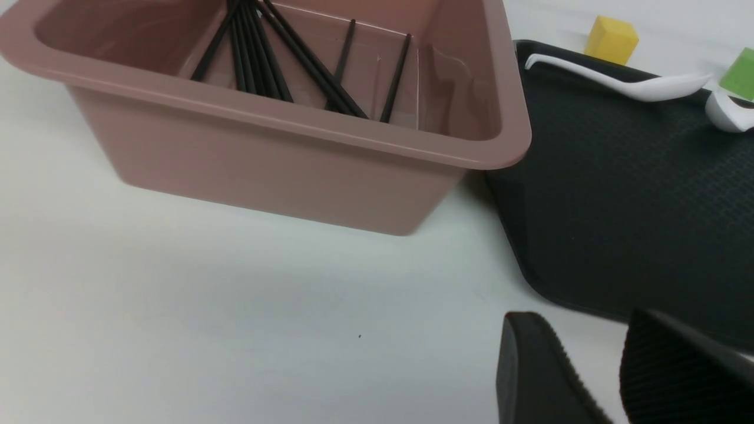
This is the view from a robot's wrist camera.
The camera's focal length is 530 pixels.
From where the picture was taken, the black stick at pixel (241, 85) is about 351 millimeters away.
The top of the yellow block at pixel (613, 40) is 33 millimeters above the work surface.
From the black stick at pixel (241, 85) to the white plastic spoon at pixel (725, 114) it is 378 millimeters.
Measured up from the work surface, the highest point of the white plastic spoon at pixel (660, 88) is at 31 millimeters.
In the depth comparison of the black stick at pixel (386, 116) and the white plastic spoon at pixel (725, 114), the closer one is the black stick.
